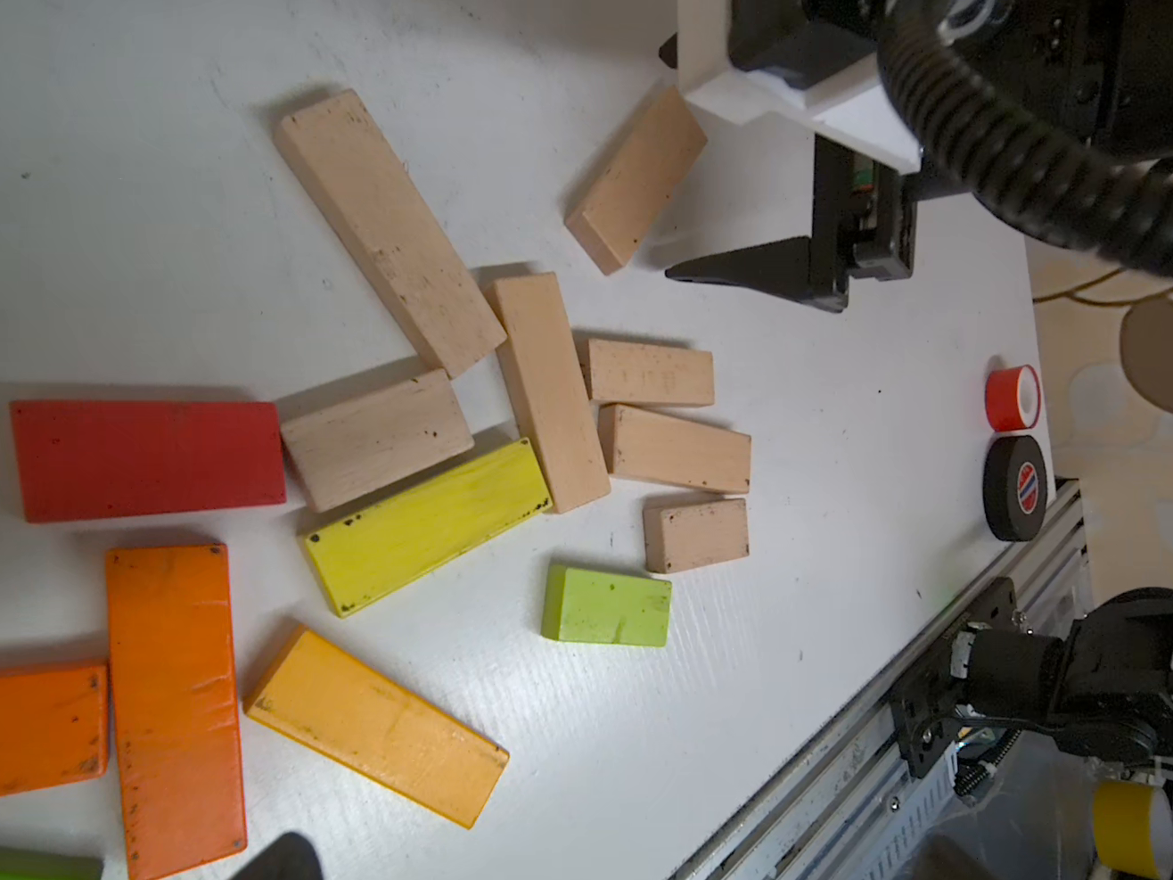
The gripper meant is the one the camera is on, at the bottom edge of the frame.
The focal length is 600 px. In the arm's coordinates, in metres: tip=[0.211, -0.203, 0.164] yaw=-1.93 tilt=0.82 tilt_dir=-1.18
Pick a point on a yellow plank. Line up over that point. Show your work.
Yellow plank: at (337, 706)
Going straight down, the gripper lands at: (373, 708)
Offset right in the image ≈ -0.011 m
Offset up in the image ≈ 0.002 m
Image right, in the arm's axes = (cos(yaw), sin(yaw)) = (cos(-1.93), sin(-1.93)) = (-0.352, -0.936)
Image up, in the arm's axes = (-sin(yaw), cos(yaw)) = (0.936, -0.352)
Move = offset right · image right + offset up · image up = -0.011 · (-0.352, -0.936) + 0.002 · (0.936, -0.352) = (0.006, 0.010) m
Target = tip + move = (0.211, -0.203) + (0.006, 0.010) = (0.217, -0.193) m
Length of the move = √(0.006² + 0.010²) = 0.012 m
Lined up already (within 0.02 m)? 0.012 < 0.02, so yes
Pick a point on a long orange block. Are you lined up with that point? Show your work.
Long orange block: at (170, 610)
Going straight down, the gripper lands at: (373, 708)
Offset right in the image ≈ -0.055 m
Offset up in the image ≈ 0.034 m
Image right, in the arm's axes = (cos(yaw), sin(yaw)) = (cos(-1.93), sin(-1.93)) = (-0.352, -0.936)
Image up, in the arm's axes = (-sin(yaw), cos(yaw)) = (0.936, -0.352)
Move = offset right · image right + offset up · image up = -0.055 · (-0.352, -0.936) + 0.034 · (0.936, -0.352) = (0.051, 0.040) m
Target = tip + move = (0.211, -0.203) + (0.051, 0.040) = (0.262, -0.163) m
Length of the move = √(0.051² + 0.040²) = 0.065 m
Lined up (within 0.02 m)? 0.065 ≥ 0.02, so no
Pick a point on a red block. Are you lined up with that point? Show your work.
Red block: at (111, 457)
Going straight down, the gripper lands at: (373, 708)
Offset right in the image ≈ -0.069 m
Offset up in the image ≈ 0.073 m
Image right, in the arm's axes = (cos(yaw), sin(yaw)) = (cos(-1.93), sin(-1.93)) = (-0.352, -0.936)
Image up, in the arm's axes = (-sin(yaw), cos(yaw)) = (0.936, -0.352)
Move = offset right · image right + offset up · image up = -0.069 · (-0.352, -0.936) + 0.073 · (0.936, -0.352) = (0.093, 0.039) m
Target = tip + move = (0.211, -0.203) + (0.093, 0.039) = (0.304, -0.164) m
Length of the move = √(0.093² + 0.039²) = 0.101 m
Lined up (within 0.02 m)? 0.101 ≥ 0.02, so no
